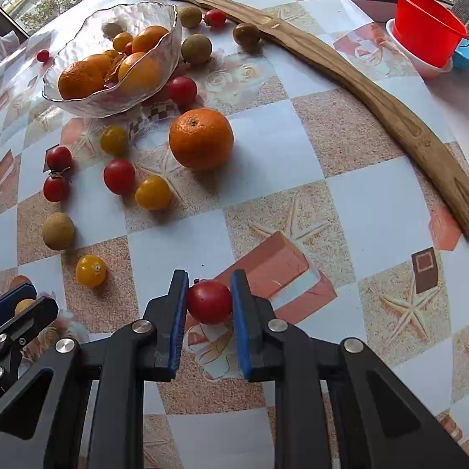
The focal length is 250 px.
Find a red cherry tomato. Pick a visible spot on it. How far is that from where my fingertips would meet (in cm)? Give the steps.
Where the fingertips would meet: pixel (209, 284), depth ≈ 12.9 cm
Red cherry tomato: pixel (209, 300), depth ≈ 10.5 cm
Ahead = object depth - fingertip depth = 10.5 - 12.9 = -2.4 cm
Right of the fingertips ≈ 0.0 cm
Down from the fingertips ≈ 0.0 cm
Distance = √(ahead² + right² + down²) = √((-2.4)² + 0.0² + 0.0²) = 2.4 cm
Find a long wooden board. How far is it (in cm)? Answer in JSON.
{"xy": [358, 85], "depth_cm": 13.7}
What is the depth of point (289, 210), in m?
0.143
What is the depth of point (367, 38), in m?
0.151
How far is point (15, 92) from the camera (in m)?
0.273
